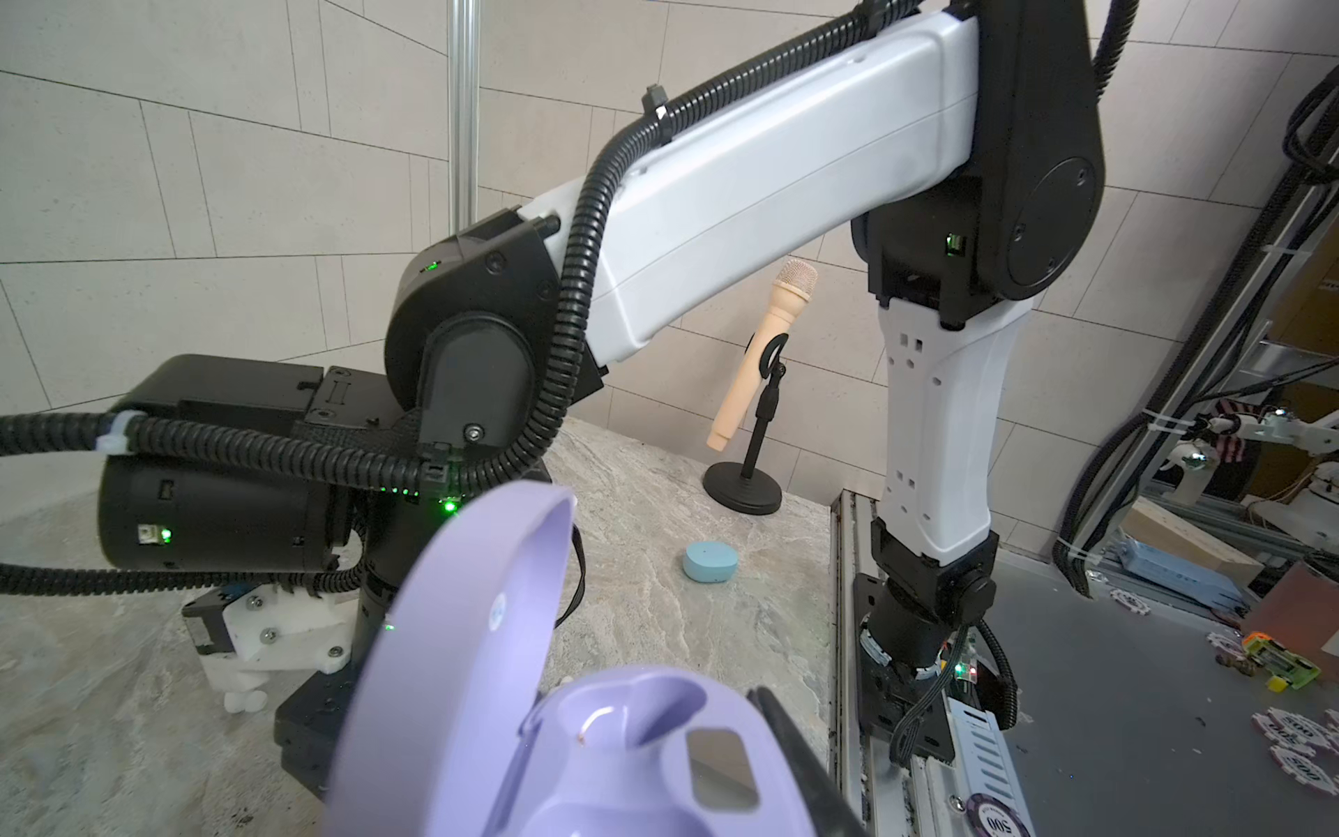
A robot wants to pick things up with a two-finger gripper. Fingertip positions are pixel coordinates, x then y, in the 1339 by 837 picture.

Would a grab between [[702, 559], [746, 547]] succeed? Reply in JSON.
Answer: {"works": false, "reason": "finger_hits_object"}

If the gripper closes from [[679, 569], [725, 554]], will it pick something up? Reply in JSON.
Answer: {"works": true}

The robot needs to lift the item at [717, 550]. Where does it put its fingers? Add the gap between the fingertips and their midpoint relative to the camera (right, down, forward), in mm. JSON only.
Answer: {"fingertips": [[673, 571], [745, 568]], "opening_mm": 86, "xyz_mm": [70, 128, 511]}

